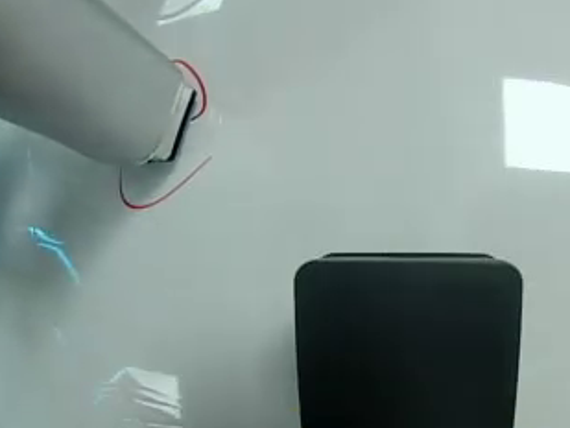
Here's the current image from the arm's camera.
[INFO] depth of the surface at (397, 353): 73 mm
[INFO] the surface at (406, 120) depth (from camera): 154 mm
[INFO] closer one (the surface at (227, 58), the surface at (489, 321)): the surface at (489, 321)
